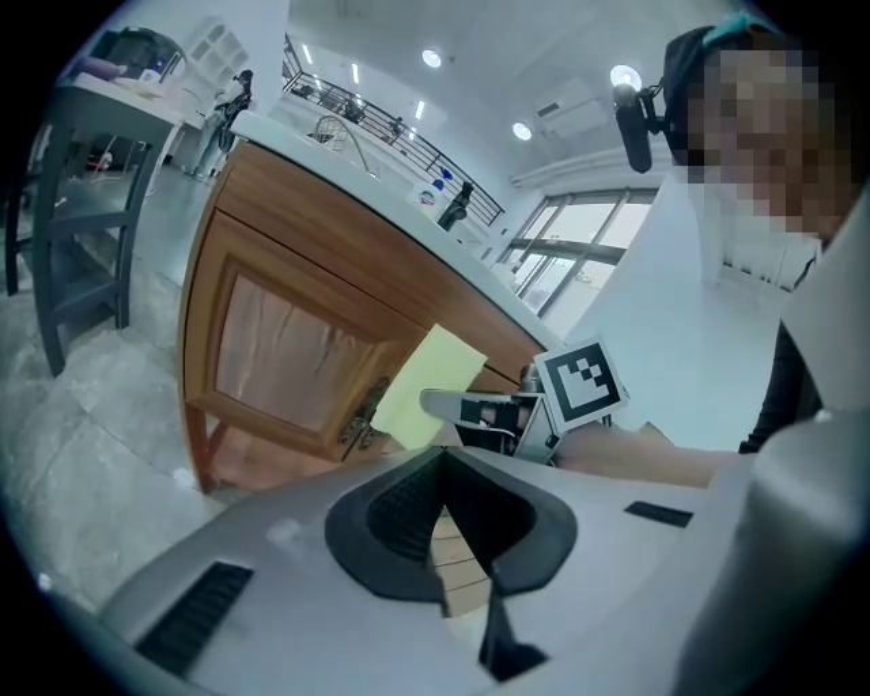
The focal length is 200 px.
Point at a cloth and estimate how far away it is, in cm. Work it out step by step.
Location: (430, 379)
Edges: (394, 438), (461, 340)
Size in the image = √((461 - 394)² + (438 - 340)²) = 119 px
True size ≈ 13.9 cm
Distance = focal length · true size / size in the image = 200 · 13.9 / 119 = 23.4 cm
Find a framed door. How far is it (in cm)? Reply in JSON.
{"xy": [292, 354], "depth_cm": 21.6}
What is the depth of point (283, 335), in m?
0.204
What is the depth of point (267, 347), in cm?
20.4
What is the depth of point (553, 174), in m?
3.843
